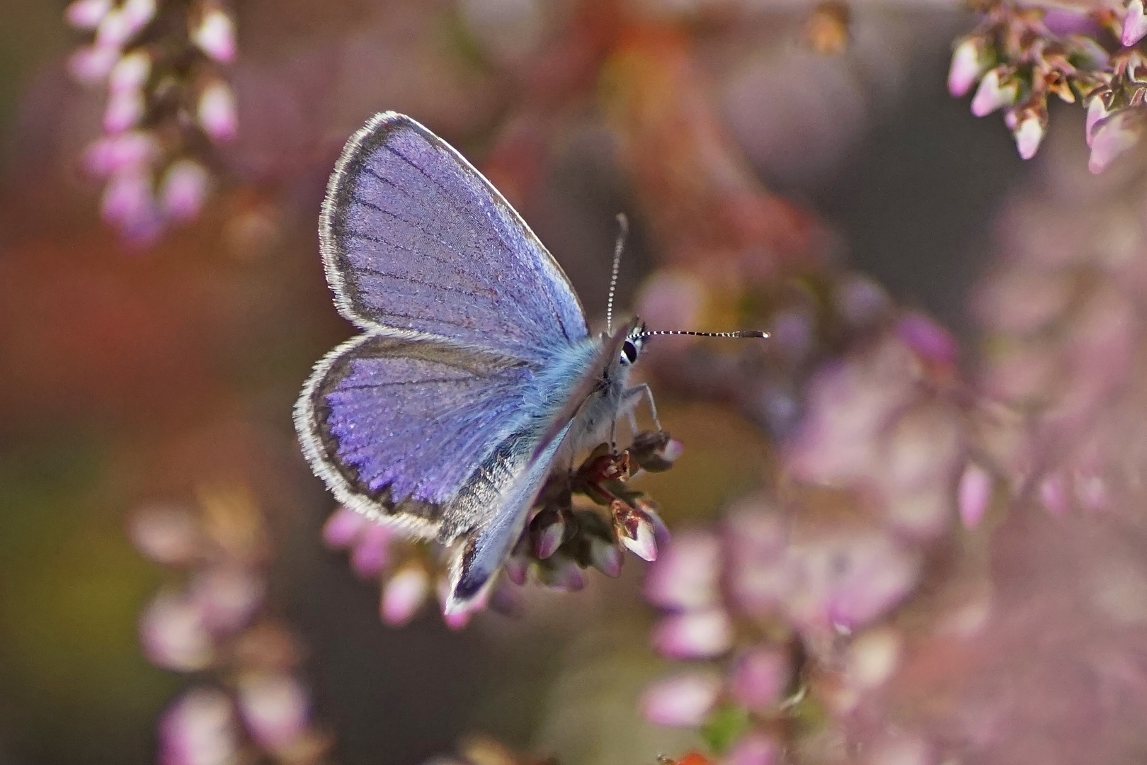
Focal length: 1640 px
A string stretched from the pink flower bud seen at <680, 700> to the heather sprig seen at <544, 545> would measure 1.2 cm.
